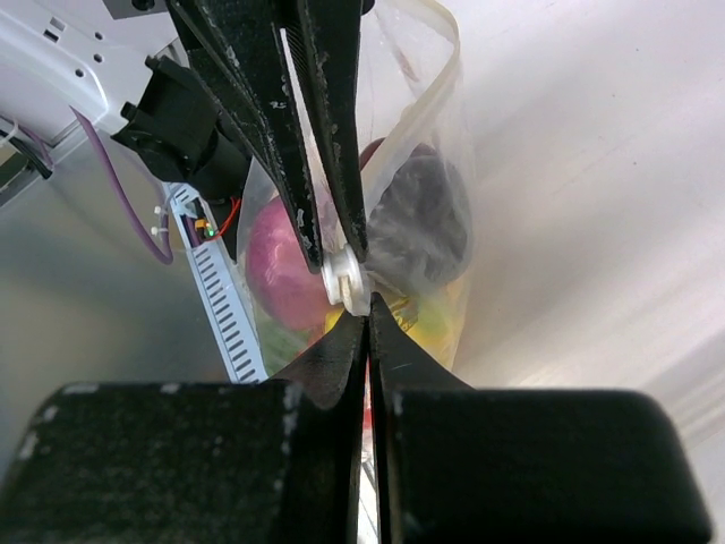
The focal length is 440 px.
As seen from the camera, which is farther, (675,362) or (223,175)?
(223,175)

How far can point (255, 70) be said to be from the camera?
109mm

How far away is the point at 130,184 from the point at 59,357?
0.241 metres

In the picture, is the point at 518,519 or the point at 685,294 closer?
the point at 518,519

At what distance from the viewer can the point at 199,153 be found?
1.327 ft

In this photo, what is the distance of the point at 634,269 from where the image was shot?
0.326 metres

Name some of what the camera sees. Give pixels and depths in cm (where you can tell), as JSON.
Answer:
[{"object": "bag", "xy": [425, 126]}, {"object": "zipper", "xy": [346, 282], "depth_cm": 15.5}]

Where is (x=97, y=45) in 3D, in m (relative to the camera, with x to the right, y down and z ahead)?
(-0.211, -0.179, 0.342)

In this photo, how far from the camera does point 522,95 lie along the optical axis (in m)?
0.415

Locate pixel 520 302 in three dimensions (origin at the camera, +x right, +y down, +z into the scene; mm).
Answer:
(121, 21, 349)

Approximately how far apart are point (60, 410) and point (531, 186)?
0.392 m

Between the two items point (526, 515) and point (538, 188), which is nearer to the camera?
point (526, 515)

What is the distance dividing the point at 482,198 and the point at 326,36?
0.304 m

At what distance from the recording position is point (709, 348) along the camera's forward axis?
29.2 centimetres

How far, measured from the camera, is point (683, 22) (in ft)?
1.248

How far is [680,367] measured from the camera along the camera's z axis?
0.965ft

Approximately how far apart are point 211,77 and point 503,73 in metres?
0.370

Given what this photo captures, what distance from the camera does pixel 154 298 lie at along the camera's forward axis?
51.0cm
